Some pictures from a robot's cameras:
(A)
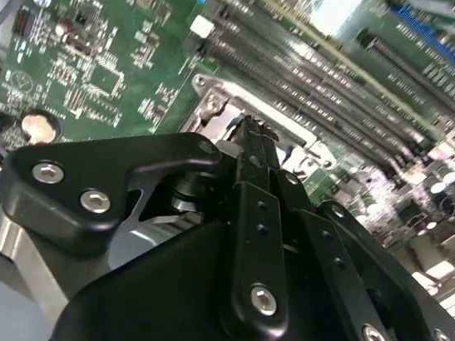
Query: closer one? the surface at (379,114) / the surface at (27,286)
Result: The surface at (27,286) is in front.
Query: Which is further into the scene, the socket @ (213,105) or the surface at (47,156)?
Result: The socket @ (213,105) is the more distant one.
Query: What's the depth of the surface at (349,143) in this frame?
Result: Roughly 19.7 cm.
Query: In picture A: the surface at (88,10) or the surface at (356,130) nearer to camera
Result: Going with the surface at (88,10).
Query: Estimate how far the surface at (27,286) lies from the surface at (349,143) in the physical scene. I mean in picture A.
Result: Somewhere around 17.5 cm.
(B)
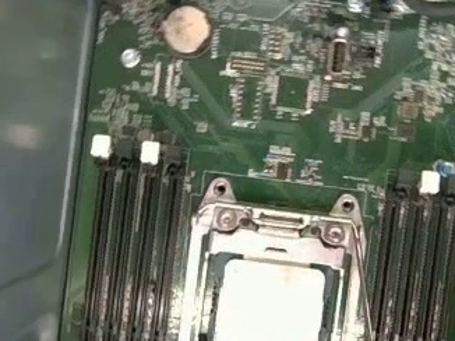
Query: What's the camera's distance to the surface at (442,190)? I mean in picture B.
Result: 22.4 cm.
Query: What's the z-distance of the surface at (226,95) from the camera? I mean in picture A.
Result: That's 18.1 cm.
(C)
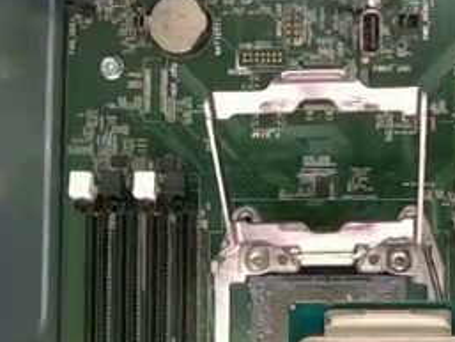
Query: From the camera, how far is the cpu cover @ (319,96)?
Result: Close to 23.4 cm.
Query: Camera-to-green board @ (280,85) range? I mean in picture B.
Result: Depth: 24.0 cm.
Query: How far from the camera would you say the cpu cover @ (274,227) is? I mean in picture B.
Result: Looks like 23.6 cm.
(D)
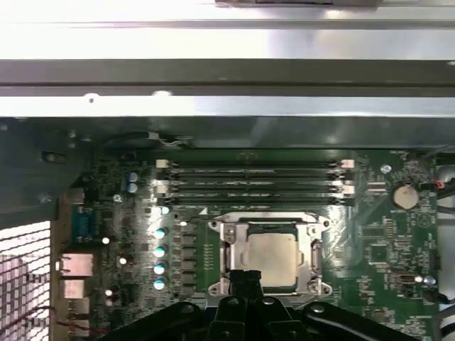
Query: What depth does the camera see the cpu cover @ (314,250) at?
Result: Depth: 23.1 cm.
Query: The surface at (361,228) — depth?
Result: The camera is 23.7 cm from the surface at (361,228).
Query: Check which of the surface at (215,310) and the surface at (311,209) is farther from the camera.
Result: The surface at (311,209) sits farther back.
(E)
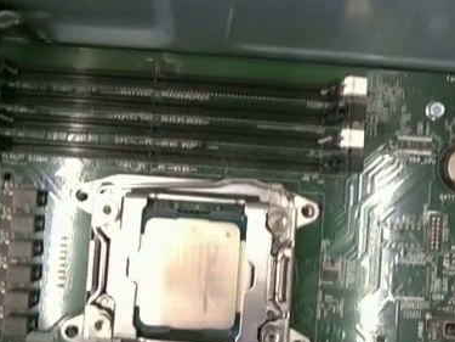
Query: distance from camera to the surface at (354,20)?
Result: 16.7 cm.
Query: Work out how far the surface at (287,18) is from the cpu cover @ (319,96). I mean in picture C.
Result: About 2.9 cm, straight-line.
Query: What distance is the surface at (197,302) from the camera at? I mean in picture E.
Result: Depth: 18.9 cm.
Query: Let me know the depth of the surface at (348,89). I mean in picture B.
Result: Looks like 23.8 cm.
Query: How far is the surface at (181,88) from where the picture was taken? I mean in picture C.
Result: 24.4 cm, roughly.
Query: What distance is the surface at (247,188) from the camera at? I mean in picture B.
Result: Roughly 24.2 cm from the viewpoint.
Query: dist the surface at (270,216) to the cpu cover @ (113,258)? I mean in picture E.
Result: Straight line: 6.5 cm.
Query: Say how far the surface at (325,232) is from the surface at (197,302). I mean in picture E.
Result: Roughly 6.1 cm.
